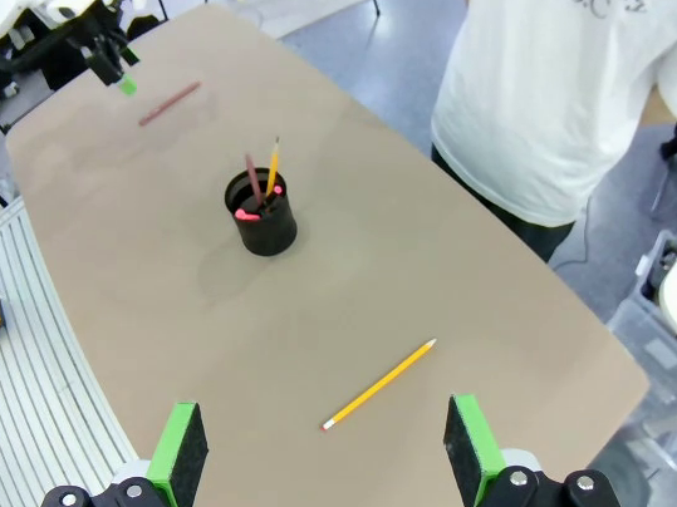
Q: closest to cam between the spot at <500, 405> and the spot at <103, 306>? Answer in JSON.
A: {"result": "spot at <500, 405>"}
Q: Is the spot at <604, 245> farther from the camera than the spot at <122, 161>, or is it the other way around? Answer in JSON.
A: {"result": "spot at <604, 245>"}
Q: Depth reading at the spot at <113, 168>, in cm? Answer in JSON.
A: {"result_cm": 74.4}
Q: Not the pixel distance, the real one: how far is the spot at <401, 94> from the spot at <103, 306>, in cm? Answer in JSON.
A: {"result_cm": 179.7}
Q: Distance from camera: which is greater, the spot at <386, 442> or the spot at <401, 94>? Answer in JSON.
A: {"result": "spot at <401, 94>"}
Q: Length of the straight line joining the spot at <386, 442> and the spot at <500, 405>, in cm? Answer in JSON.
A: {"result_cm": 15.0}
